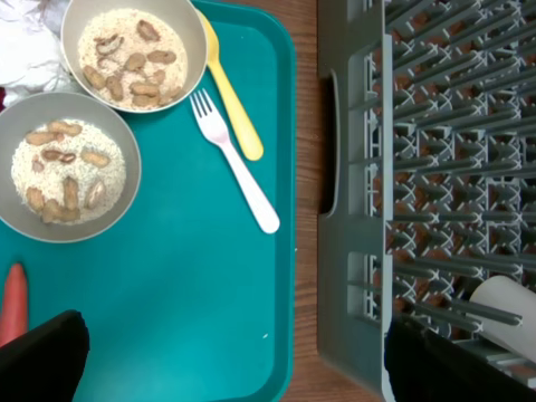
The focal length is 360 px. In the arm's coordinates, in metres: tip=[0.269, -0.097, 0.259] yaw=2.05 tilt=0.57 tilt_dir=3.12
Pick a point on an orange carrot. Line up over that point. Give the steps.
Orange carrot: pixel (15, 307)
Going straight down, the gripper lands at: (155, 245)
Gap right in the image: about -0.116 m
Gap up in the image: about -0.050 m
Image right, in the arm's axes = (cos(yaw), sin(yaw)) = (cos(2.05), sin(2.05)) = (-0.461, 0.887)
Image up, in the arm's axes = (-sin(yaw), cos(yaw)) = (-0.887, -0.461)
Move = gap right * image right + gap up * image up = -0.116 * (-0.461, 0.887) + (-0.050) * (-0.887, -0.461) = (0.098, -0.080) m
Target = tip + move = (0.269, -0.097) + (0.098, -0.080) = (0.367, -0.177) m
Distance to move = sqrt(0.098^2 + (-0.080)^2) = 0.127 m
Lined up to begin with (within 0.02 m)? 0.127 >= 0.02, so no
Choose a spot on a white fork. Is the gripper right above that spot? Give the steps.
White fork: pixel (212, 126)
Going straight down, the gripper lands at: (155, 245)
Gap right in the image: about 0.052 m
Gap up in the image: about 0.117 m
Image right, in the arm's axes = (cos(yaw), sin(yaw)) = (cos(2.05), sin(2.05)) = (-0.461, 0.887)
Image up, in the arm's axes = (-sin(yaw), cos(yaw)) = (-0.887, -0.461)
Move = gap right * image right + gap up * image up = 0.052 * (-0.461, 0.887) + 0.117 * (-0.887, -0.461) = (-0.128, -0.008) m
Target = tip + move = (0.269, -0.097) + (-0.128, -0.008) = (0.141, -0.105) m
Distance to move = sqrt((-0.128)^2 + (-0.008)^2) = 0.128 m
Lined up (within 0.02 m)? 0.128 >= 0.02, so no
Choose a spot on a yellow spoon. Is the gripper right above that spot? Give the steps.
Yellow spoon: pixel (248, 137)
Going straight down, the gripper lands at: (155, 245)
Gap right in the image: about 0.088 m
Gap up in the image: about 0.107 m
Image right, in the arm's axes = (cos(yaw), sin(yaw)) = (cos(2.05), sin(2.05)) = (-0.461, 0.887)
Image up, in the arm's axes = (-sin(yaw), cos(yaw)) = (-0.887, -0.461)
Move = gap right * image right + gap up * image up = 0.088 * (-0.461, 0.887) + 0.107 * (-0.887, -0.461) = (-0.135, 0.029) m
Target = tip + move = (0.269, -0.097) + (-0.135, 0.029) = (0.134, -0.068) m
Distance to move = sqrt((-0.135)^2 + 0.029^2) = 0.138 m
Lined up (within 0.02 m)? 0.138 >= 0.02, so no
